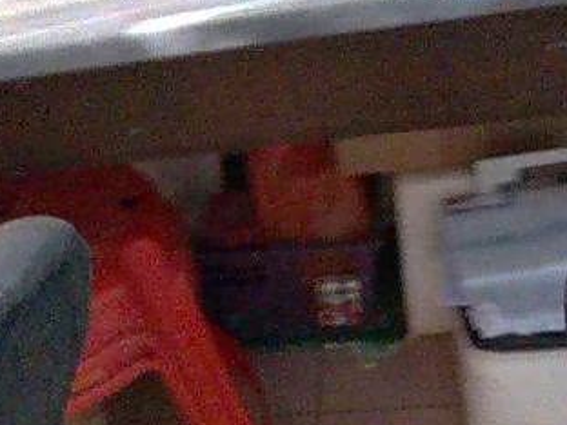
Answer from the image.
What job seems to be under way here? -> No clear task can be made out in this blurry view of the space under a table or counter.
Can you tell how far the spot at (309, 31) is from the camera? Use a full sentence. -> The spot at (309, 31) lies at roughly 14.5 inches from the camera.
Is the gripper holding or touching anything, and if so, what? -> Nothing that can be seen
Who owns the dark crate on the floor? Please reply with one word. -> Unknown
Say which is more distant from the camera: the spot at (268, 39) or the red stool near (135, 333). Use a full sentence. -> Out of the spot at (268, 39) and the red stool near (135, 333), the one further from the camera is the red stool near (135, 333).
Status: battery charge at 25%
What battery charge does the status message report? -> 25%
